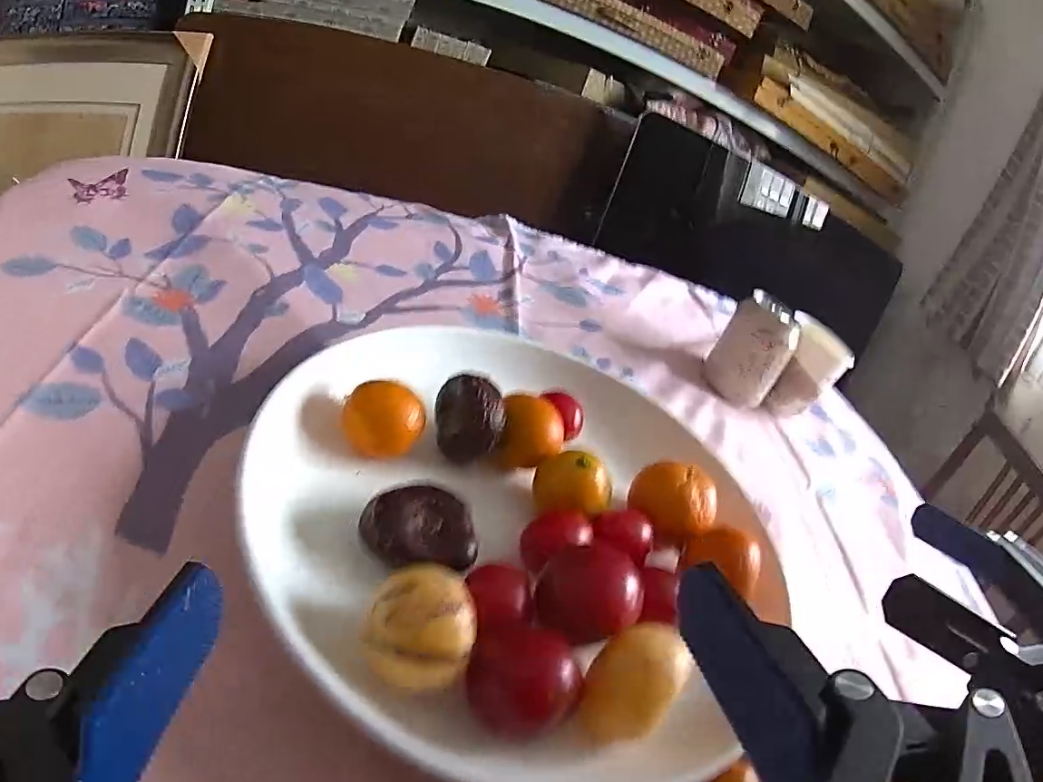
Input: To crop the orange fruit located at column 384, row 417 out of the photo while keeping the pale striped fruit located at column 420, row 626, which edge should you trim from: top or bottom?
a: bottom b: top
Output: b
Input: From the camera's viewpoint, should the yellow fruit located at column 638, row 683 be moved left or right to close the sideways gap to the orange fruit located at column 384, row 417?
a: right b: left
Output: b
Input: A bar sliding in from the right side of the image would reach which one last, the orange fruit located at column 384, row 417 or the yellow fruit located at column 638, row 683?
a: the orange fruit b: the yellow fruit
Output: a
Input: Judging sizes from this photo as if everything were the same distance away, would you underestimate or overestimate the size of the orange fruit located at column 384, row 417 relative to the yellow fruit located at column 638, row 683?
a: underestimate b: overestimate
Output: a
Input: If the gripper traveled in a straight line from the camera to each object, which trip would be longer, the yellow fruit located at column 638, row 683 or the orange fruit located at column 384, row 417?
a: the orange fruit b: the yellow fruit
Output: a
